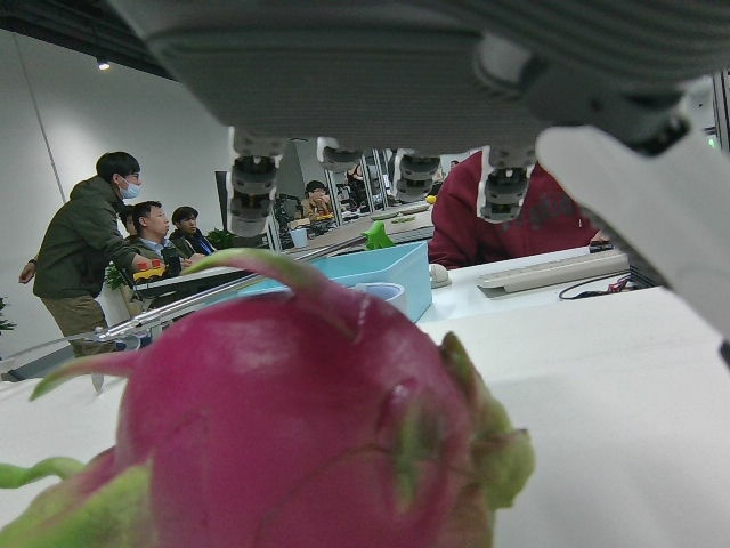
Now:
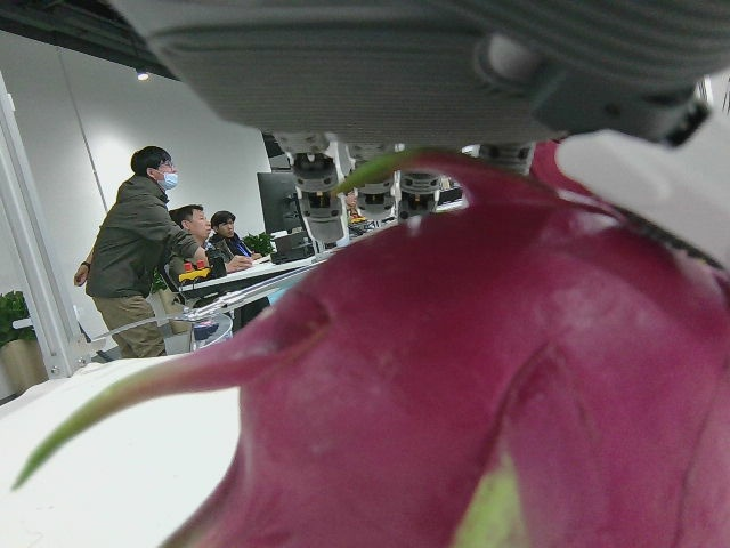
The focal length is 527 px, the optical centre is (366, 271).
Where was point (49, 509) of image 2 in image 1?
out of view
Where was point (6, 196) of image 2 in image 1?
out of view
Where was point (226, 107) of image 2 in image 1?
on the gripper
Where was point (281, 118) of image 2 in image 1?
on the gripper
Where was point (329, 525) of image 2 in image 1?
out of view
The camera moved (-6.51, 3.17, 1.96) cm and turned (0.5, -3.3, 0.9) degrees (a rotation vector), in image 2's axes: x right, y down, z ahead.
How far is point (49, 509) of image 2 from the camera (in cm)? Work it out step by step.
Match in image 1: out of view, so can't triangulate
Depth by eye ≈ 25.6 cm
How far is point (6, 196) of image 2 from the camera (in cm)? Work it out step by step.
Match in image 1: out of view, so can't triangulate
Depth by eye ≈ 55.9 cm
